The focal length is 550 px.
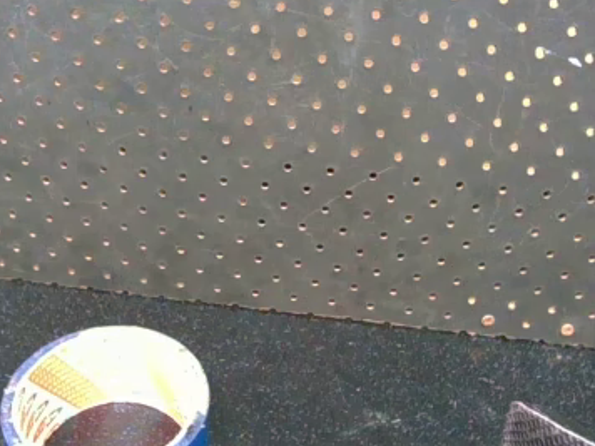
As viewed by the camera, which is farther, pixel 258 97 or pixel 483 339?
pixel 483 339

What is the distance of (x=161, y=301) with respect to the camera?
37.3 centimetres

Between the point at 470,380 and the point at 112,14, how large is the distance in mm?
301

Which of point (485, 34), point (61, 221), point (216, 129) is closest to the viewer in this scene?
point (485, 34)

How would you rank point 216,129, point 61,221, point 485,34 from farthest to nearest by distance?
point 61,221 → point 216,129 → point 485,34

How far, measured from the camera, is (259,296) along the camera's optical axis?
37.2cm

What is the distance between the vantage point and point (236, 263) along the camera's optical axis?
36.3 centimetres

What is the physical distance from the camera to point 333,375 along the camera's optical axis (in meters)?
0.327

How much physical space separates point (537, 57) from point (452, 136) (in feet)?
0.190

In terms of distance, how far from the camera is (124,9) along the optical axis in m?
0.305

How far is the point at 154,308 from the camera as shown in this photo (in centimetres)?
36.5

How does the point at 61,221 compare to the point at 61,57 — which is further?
the point at 61,221

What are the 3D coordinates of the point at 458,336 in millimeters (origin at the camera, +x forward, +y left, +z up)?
(373, -107, -76)

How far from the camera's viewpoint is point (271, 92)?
0.320 metres

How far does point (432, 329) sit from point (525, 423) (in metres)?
0.290

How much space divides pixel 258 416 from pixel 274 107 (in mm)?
176

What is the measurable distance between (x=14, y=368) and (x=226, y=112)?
195 mm

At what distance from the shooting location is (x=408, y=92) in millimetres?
317

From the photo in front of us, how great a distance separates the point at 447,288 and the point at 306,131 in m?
0.138

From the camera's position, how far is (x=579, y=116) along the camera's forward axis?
1.046 feet

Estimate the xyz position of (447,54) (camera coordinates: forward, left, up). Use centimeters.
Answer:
(30.9, -8.0, 9.1)

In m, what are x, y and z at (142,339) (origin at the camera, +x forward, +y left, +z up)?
(0.265, 0.077, -0.058)
